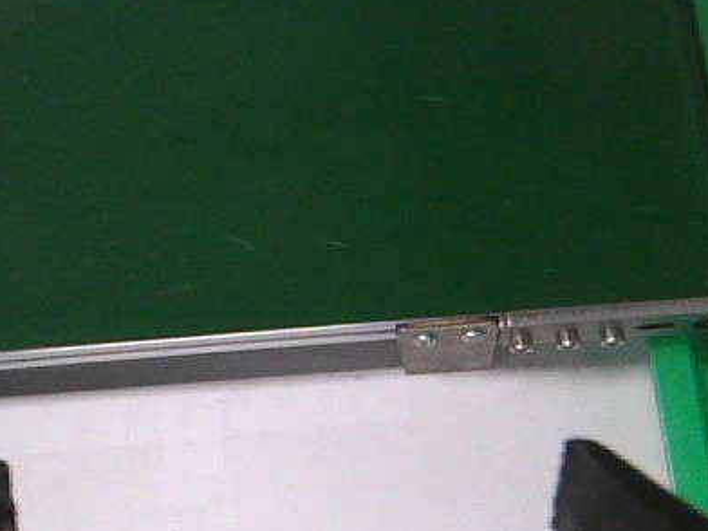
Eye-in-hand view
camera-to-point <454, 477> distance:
35 cm.
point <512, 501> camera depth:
34 cm.
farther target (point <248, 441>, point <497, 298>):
Point <248, 441>.
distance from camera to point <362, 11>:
33 cm.
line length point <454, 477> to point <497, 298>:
9 cm.
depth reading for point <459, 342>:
31 cm.
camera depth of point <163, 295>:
30 cm.
